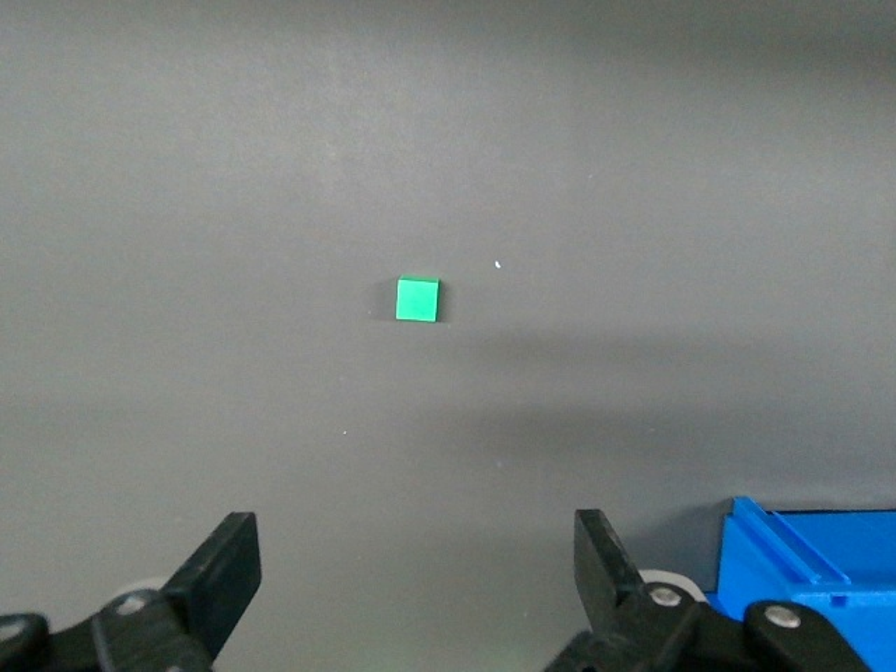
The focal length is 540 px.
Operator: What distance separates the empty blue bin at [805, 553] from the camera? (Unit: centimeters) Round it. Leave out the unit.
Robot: 48
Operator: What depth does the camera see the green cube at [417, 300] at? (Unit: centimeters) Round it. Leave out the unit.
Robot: 49
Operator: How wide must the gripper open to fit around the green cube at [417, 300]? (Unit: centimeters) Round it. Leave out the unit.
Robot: 4
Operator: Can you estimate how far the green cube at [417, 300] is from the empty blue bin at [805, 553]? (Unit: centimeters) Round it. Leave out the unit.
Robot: 41
